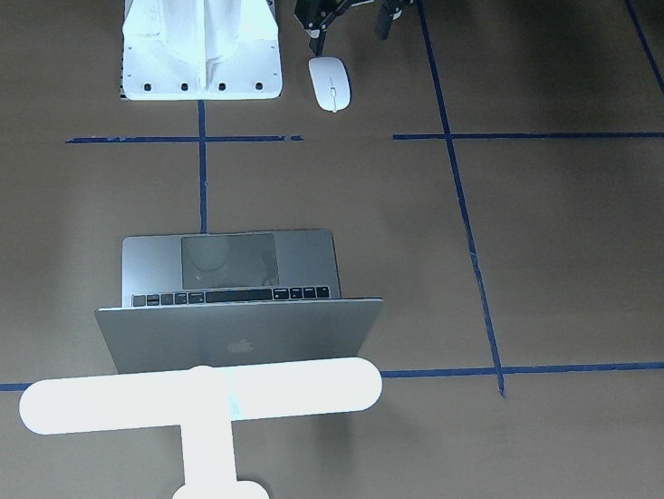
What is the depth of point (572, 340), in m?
0.89
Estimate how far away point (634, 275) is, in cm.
93.0
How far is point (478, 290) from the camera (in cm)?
91.3
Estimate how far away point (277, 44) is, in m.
1.07
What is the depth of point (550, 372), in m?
0.86
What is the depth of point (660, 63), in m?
1.12
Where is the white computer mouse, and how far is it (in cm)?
(330, 77), 102.7 cm
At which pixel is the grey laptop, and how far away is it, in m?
(201, 298), 0.873 m
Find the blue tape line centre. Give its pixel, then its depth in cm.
(203, 178), 96.5 cm
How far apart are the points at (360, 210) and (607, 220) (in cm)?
38.4
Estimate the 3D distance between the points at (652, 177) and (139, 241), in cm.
82.4
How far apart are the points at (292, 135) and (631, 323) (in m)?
0.58
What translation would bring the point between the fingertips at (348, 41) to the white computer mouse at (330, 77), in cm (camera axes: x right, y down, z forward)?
1.1, -4.9, 25.8
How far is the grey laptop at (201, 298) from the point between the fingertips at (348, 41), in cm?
38.1
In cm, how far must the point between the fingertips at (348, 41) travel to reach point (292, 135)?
25.1
